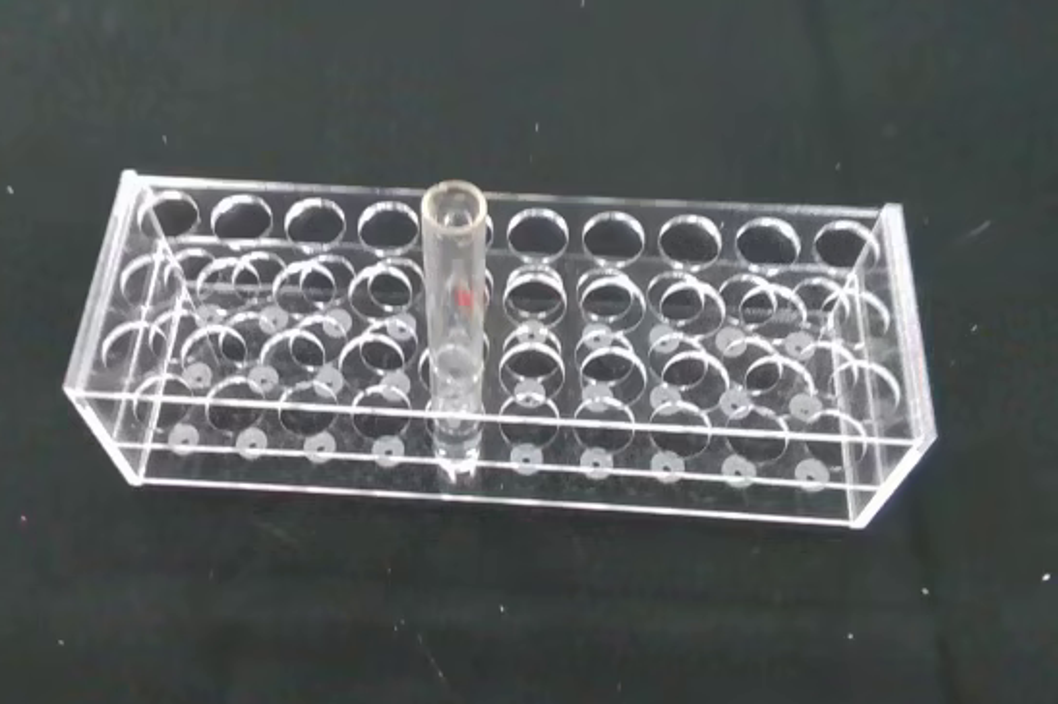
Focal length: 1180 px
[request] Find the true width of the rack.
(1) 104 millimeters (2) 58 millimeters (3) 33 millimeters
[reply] (1)
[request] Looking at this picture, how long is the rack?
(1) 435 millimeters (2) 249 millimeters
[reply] (2)
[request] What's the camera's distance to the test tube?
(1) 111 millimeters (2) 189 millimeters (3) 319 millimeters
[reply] (3)
